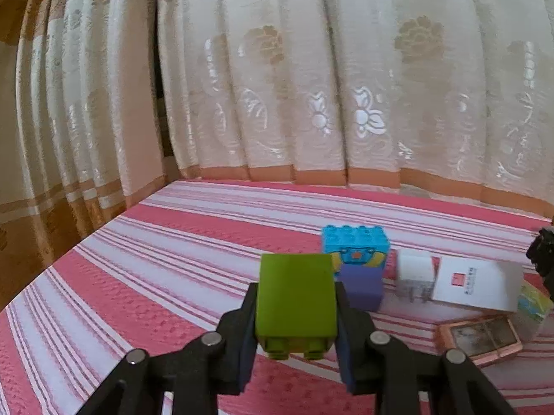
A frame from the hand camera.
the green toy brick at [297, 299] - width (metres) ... 0.03
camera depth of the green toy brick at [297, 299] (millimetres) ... 96
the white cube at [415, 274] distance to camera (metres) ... 0.21
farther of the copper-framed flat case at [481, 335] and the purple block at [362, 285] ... purple block
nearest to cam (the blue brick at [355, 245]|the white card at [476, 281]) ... white card
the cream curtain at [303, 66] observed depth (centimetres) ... 34
